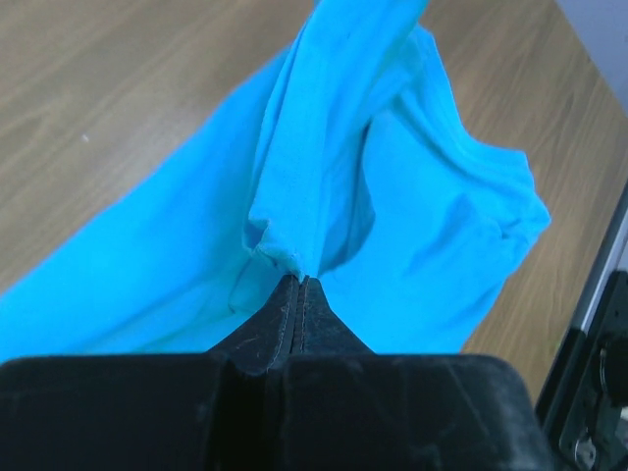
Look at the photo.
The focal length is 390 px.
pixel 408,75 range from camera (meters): 0.273
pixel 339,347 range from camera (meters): 0.079
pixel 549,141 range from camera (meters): 0.366
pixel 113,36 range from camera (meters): 0.200
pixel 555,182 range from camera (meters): 0.366
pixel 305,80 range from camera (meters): 0.226
